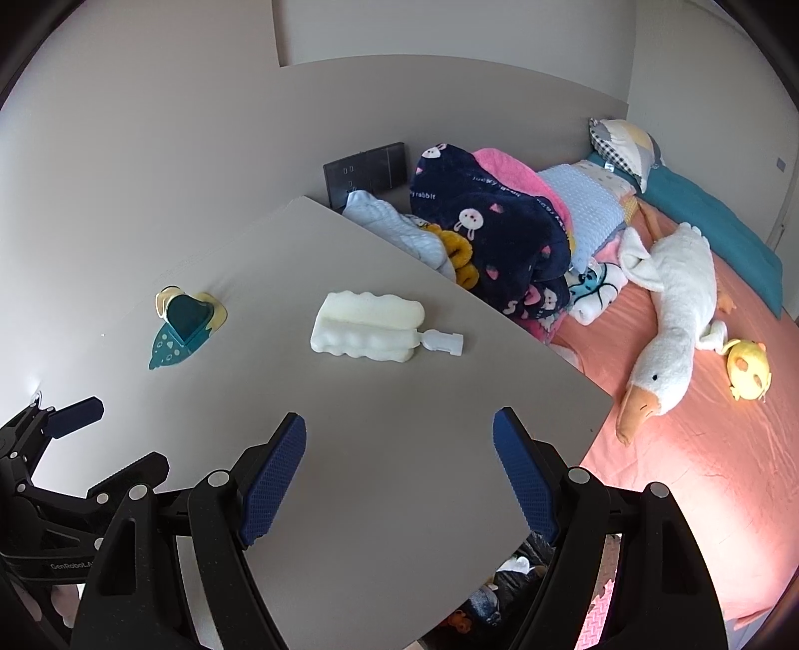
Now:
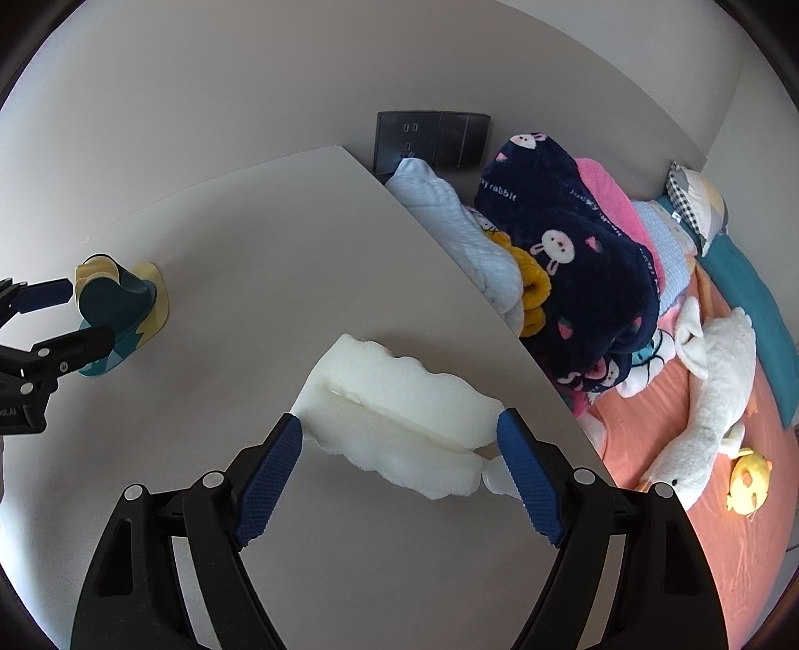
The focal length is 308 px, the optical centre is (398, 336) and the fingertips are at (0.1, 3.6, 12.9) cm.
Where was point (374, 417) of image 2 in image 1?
[356, 326]
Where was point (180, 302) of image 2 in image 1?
[233, 306]
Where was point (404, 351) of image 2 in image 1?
[363, 290]
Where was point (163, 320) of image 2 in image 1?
[223, 318]
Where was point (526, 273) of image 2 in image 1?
[449, 242]
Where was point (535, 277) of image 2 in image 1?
[457, 244]
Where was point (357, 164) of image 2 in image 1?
[319, 205]
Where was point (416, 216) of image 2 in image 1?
[368, 229]
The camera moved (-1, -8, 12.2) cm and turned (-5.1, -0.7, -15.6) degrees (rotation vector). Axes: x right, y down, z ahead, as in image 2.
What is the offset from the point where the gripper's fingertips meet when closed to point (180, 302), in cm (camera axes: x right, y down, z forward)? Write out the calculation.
In image 1: (233, 306)
Lens distortion: too large to triangulate
Depth by eye ≈ 16.2 cm
Right of the camera ≈ -14.2 cm
Down from the camera ≈ -2.2 cm
Offset = (right, down, depth) − fingertips = (-14.2, -2.2, 16.2) − (0.1, 3.6, 12.9) = (-14.3, -5.8, 3.3) cm
Between the fingers? no
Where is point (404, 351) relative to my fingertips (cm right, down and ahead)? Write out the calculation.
In image 1: (363, 290)
Lens distortion: small
Without the rotation = (363, 290) rotated by (5.1, 0.7, 15.6) degrees = (384, 255)
Parallax in y = 255 − 351 = -96 px
Pixels from centre = 255 − 336 = -81 px
Depth = (focal length × move down − pixels from centre × move ahead) / parallax = (308 × (-8) − (-81) × 12.2) / (-96) = (-2464 − (-988.2)) / (-96) = -1475.8 / (-96) = 15.4 cm
Right of the camera = (x − centre x) × depth / focal length = (404 − 398) × 15.4 / 308 = 0.3 cm
Down from the camera = (y − centre y) × depth / focal length = (351 − 336) × 15.4 / 308 = 0.8 cm
Offset = (right, down, depth) − fingertips = (0.3, 0.8, 15.4) − (0.1, 3.6, 12.9) = (0.2, -2.8, 2.5) cm
Between the fingers? no
